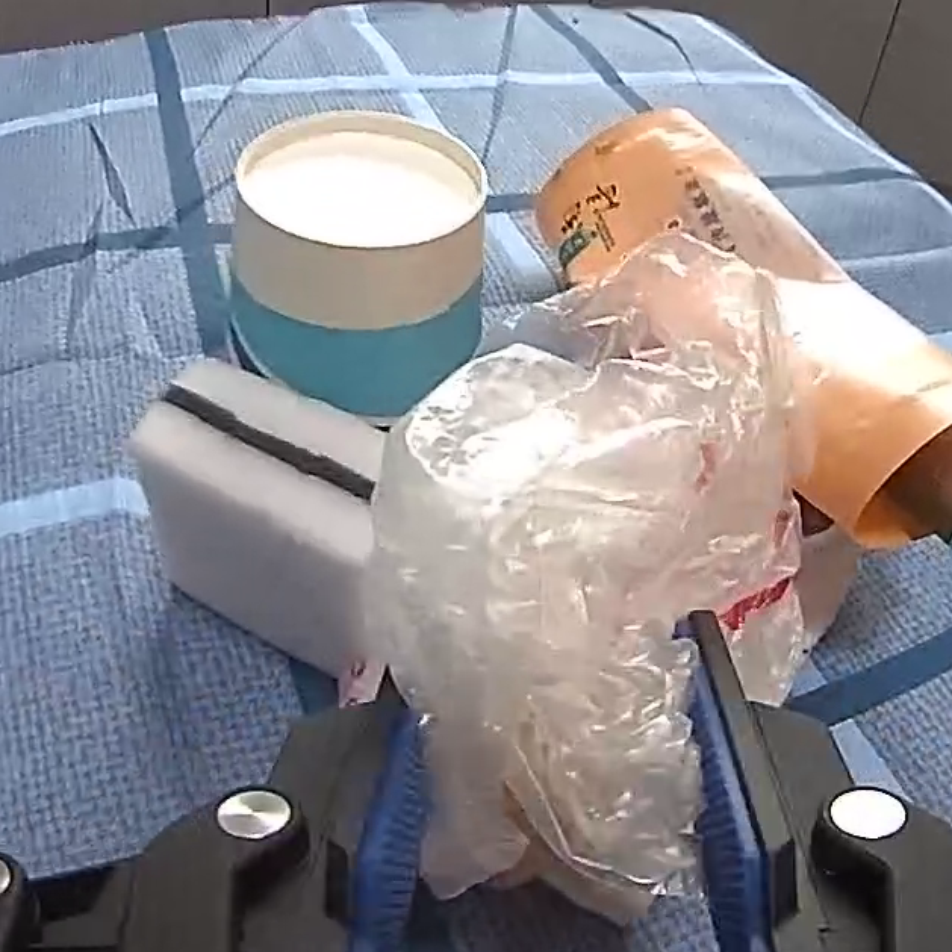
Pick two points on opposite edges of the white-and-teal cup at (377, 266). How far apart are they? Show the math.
Physical span ≈ 5.1 cm
Endpoints: (230, 260), (484, 272)
Apparent span = sqrt((484 - 230)^2 + (272 - 260)^2) = 254 px
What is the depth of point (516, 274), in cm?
30.2
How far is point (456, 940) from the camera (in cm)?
15.3
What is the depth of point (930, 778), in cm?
19.0
